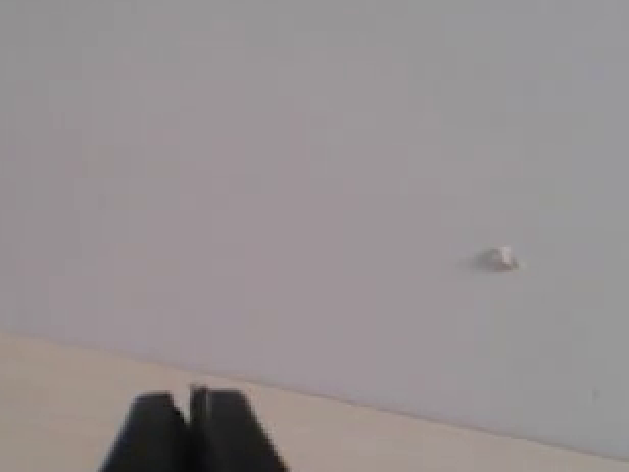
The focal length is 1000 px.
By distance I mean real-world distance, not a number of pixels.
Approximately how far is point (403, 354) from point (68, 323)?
9.32 inches

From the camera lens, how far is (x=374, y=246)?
0.68 metres

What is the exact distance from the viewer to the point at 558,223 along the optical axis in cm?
67.9

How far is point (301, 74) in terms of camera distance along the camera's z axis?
63.6cm

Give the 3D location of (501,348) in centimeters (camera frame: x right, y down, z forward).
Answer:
(12.5, 7.6, 71.4)

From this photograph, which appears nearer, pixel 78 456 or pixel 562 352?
pixel 78 456

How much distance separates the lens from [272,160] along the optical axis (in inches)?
25.90

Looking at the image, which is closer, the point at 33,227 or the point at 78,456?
the point at 78,456

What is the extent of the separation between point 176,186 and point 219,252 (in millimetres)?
55

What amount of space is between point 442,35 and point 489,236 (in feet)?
0.45

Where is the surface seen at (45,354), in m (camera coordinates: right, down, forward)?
(-0.192, 0.086, 0.706)

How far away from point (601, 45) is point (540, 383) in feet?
0.77

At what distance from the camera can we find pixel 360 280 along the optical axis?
694 mm

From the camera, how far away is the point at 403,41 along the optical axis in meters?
0.63

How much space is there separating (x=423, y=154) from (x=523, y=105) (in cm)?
6.7

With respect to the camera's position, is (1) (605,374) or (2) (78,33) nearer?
(2) (78,33)

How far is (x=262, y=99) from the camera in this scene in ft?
2.11

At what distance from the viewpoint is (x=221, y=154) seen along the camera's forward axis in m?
0.66

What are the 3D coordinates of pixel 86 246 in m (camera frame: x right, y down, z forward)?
(-0.157, 0.007, 0.682)

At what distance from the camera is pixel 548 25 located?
627 millimetres

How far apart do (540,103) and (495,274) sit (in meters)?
0.12
